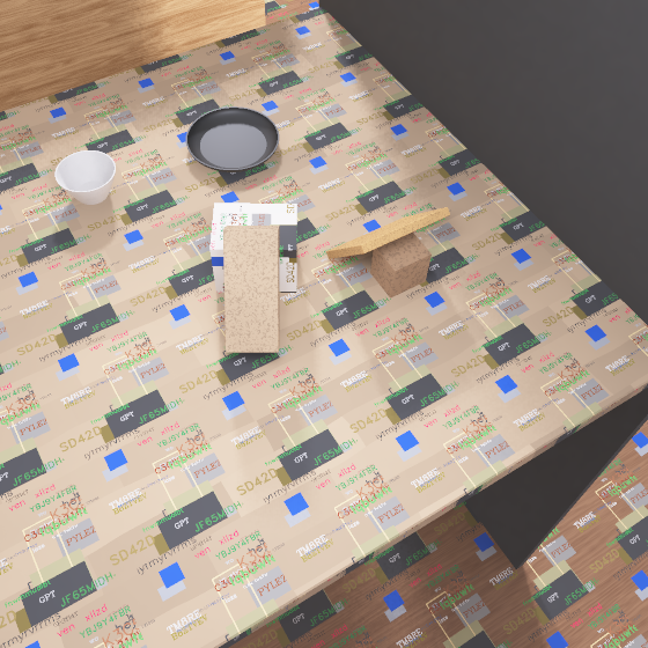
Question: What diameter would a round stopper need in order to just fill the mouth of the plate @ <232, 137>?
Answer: ~13.9 cm

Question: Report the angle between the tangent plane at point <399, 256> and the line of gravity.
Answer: ~90 deg

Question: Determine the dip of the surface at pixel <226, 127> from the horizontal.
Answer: ~2 deg

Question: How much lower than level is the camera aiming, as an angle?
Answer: ~56 deg

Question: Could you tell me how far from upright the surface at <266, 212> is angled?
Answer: ~90 deg

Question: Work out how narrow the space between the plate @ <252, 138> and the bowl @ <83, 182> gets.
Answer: ~11.6 cm

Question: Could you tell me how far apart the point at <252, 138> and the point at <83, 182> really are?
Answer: ~26.6 cm

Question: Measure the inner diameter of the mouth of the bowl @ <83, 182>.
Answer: ~8.1 cm

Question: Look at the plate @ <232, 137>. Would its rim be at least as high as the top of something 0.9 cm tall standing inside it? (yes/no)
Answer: yes

